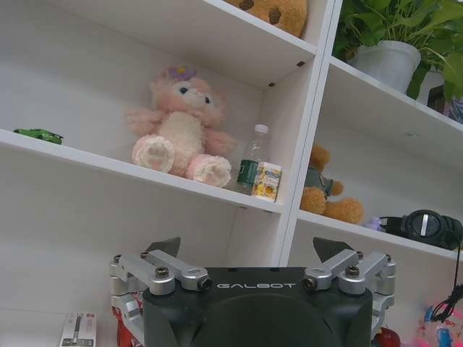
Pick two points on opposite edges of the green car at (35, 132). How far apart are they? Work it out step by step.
Physical size ≈ 7.0 cm
Edges: (20, 128), (61, 139)
Size in the image = √((61 - 20)² + (139 - 128)²) = 42 px
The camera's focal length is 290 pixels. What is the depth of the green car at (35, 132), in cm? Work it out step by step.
Distance from the camera = focal length × physical size / size in the image = 290 × 7.0 / 42 = 48.3 cm
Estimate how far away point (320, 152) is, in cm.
75.2
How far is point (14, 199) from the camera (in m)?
0.609
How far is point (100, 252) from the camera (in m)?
0.664
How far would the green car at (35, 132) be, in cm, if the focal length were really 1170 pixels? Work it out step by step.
Distance from the camera = focal length × physical size / size in the image = 1170 × 7.0 / 42 = 195.0 cm
